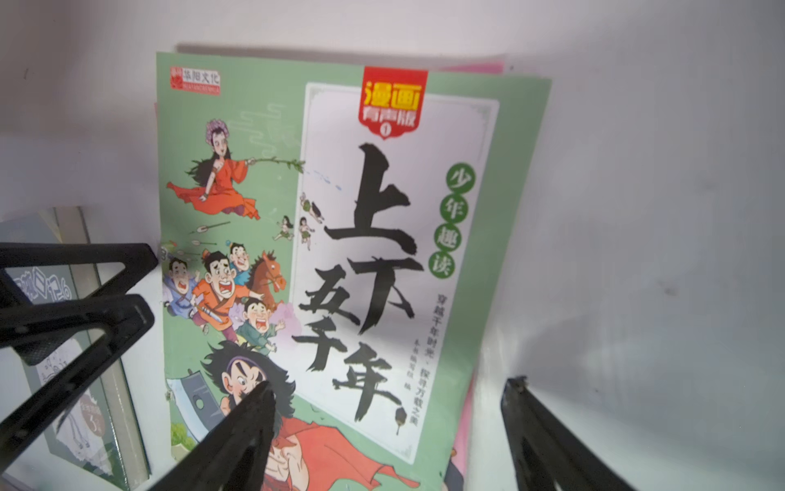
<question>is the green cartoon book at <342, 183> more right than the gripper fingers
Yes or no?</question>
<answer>No</answer>
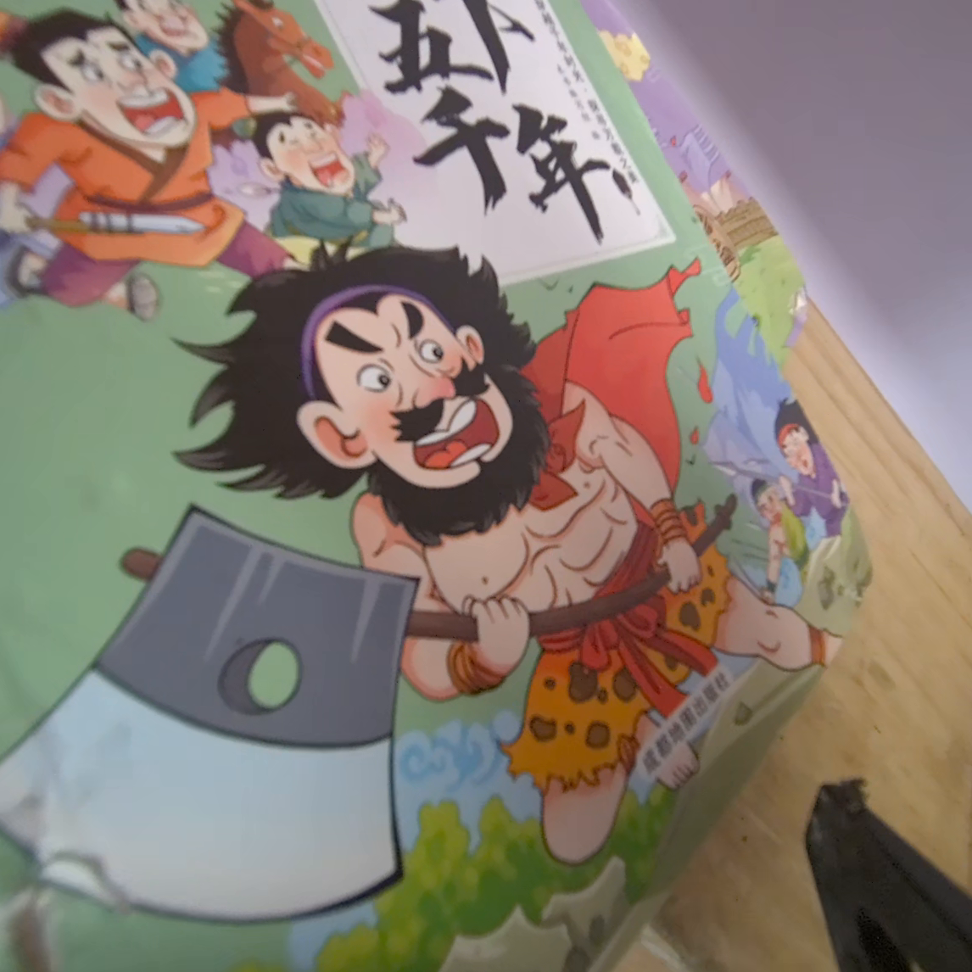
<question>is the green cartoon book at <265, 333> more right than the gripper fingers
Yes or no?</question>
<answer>No</answer>
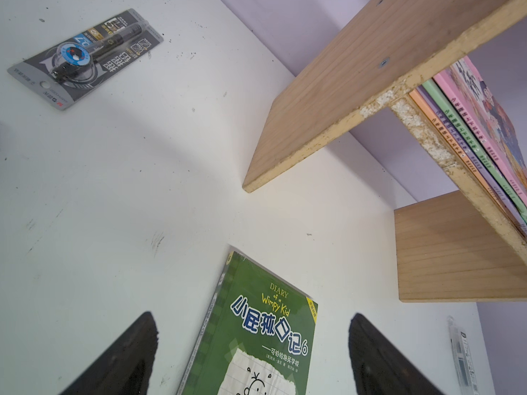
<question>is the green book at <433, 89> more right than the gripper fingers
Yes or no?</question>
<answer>Yes</answer>
